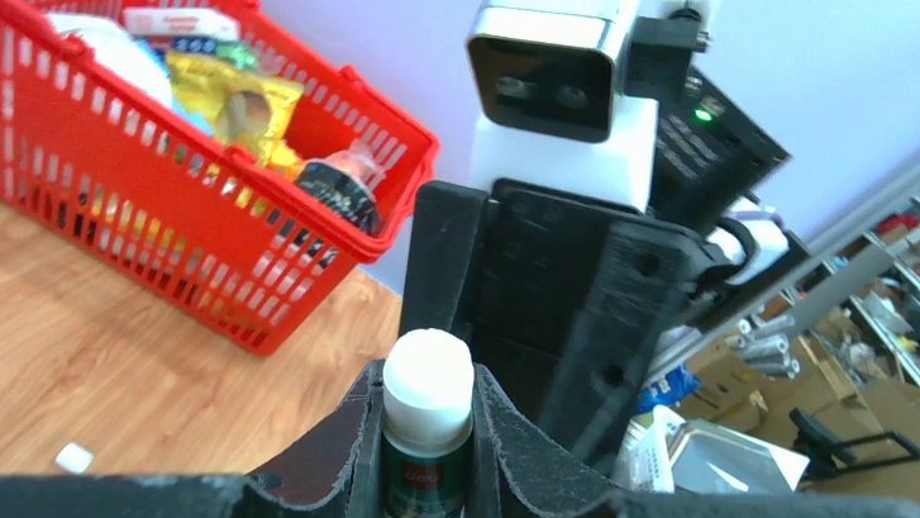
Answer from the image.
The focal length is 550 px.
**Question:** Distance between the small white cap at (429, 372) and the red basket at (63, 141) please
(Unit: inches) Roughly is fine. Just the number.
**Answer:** 22

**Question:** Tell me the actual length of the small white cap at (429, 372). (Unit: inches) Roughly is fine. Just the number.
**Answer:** 1

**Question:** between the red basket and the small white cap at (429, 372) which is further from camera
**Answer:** red basket

